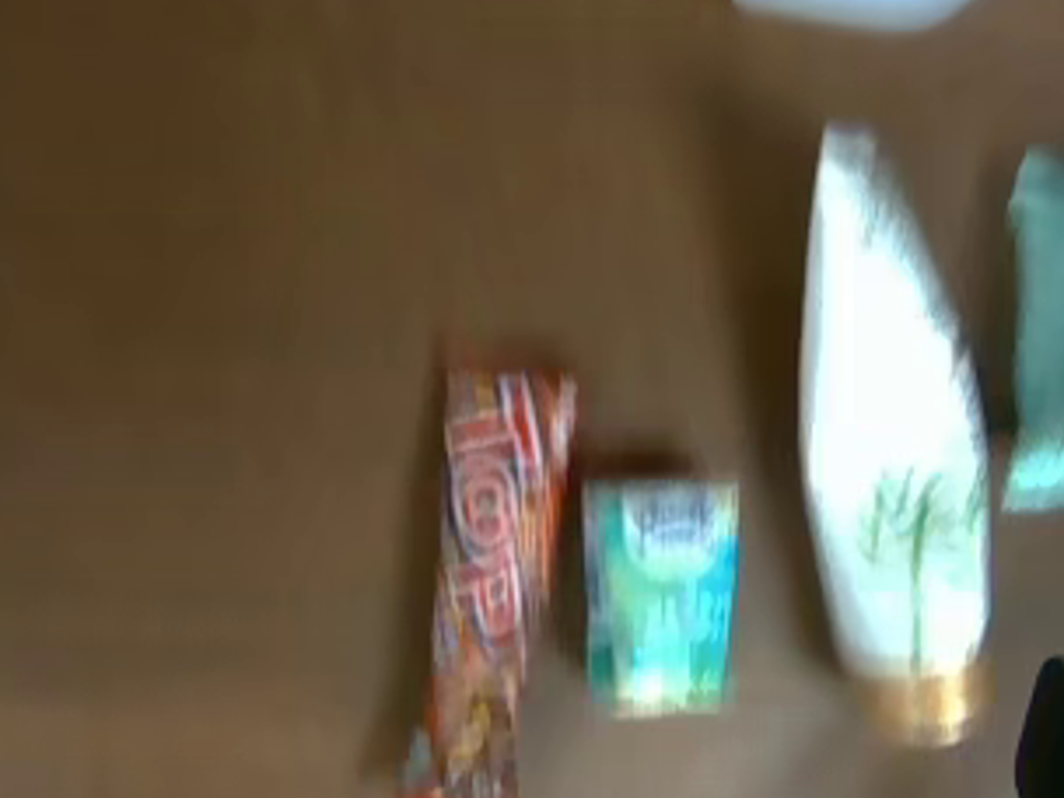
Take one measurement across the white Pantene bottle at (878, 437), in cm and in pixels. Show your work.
True size ≈ 6.3 cm
Opposite edges: (802, 441), (980, 433)
Size in pixels = √((980 - 802)² + (441 - 433)²) = 178 px
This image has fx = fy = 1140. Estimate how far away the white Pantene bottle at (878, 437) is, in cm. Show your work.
Distance from the camera = focal length · true size / size in pixels = 1140 · 6.3 / 178 = 40.3 cm
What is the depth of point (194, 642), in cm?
39.7
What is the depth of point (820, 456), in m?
0.403
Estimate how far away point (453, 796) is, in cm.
39.6
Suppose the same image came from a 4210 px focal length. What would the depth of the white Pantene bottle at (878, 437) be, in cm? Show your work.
Distance from the camera = focal length · true size / size in pixels = 4210 · 6.3 / 178 = 149.0 cm
